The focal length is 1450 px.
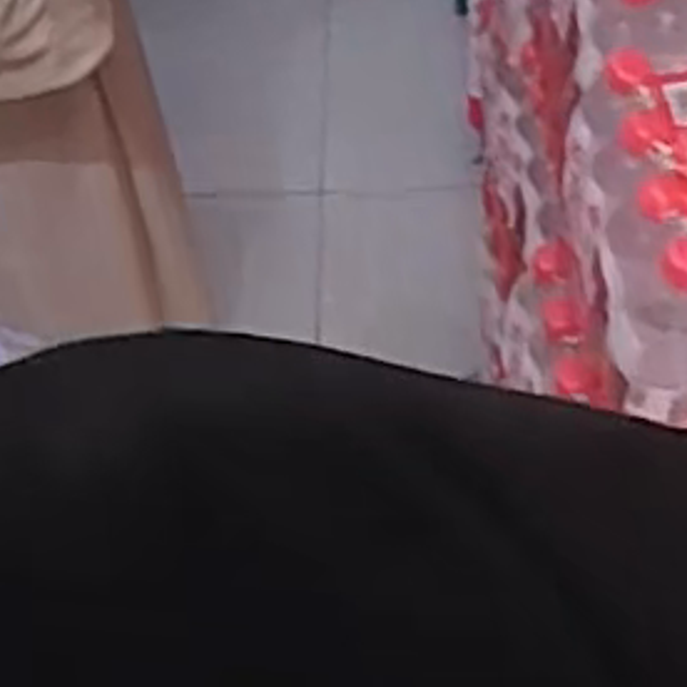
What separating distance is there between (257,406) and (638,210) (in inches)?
28.21

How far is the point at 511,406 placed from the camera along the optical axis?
0.268m

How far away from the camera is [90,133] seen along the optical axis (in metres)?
1.598

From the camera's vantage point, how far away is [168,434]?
23.9cm

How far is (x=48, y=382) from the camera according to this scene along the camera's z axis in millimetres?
248

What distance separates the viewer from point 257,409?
0.785 ft

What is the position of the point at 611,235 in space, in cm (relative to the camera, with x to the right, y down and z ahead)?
(18.0, -7.3, 97.5)

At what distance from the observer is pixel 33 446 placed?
241 millimetres

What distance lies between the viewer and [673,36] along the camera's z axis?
1069 mm

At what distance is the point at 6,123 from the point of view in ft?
5.291

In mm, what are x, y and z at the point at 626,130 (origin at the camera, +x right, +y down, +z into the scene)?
(190, -143, 969)

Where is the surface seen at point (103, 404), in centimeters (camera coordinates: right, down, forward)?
(-4.0, 1.0, 24.4)

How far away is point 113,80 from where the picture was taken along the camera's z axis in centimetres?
155.5
